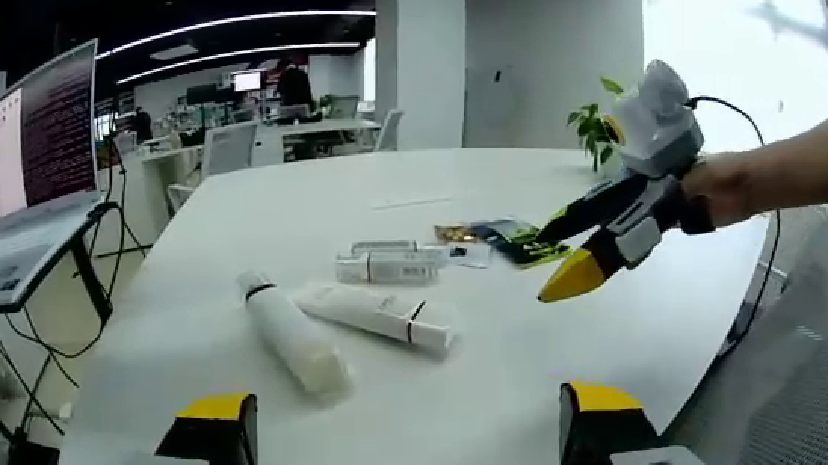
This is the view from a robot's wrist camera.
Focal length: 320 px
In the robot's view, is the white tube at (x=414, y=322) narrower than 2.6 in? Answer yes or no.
Yes
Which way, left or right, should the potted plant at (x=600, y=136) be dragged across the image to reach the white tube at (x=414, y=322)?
Left
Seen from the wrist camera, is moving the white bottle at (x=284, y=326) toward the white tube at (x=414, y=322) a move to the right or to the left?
Right
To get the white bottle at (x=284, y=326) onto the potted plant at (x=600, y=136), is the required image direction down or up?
Up
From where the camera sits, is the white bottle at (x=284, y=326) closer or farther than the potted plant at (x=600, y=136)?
Closer
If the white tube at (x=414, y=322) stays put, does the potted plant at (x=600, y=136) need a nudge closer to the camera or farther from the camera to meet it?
Closer
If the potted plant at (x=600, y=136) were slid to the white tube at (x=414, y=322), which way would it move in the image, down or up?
Down
